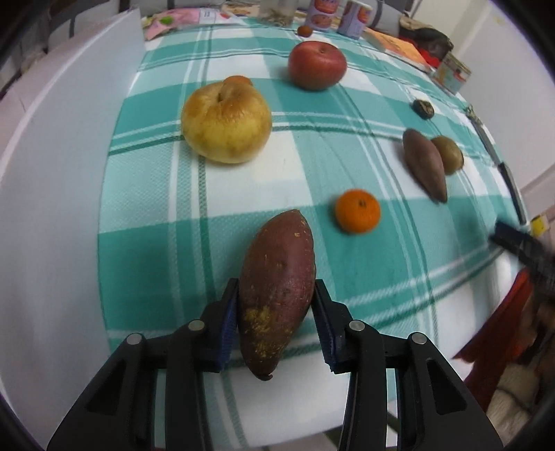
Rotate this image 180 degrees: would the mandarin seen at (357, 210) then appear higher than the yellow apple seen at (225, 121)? yes
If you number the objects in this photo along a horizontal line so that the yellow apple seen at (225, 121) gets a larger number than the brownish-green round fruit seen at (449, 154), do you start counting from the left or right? right
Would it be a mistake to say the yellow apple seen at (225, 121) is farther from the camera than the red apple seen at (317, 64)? yes
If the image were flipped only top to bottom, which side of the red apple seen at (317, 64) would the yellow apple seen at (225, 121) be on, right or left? left
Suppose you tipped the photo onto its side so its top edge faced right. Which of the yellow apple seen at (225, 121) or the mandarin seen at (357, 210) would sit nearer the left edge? the mandarin
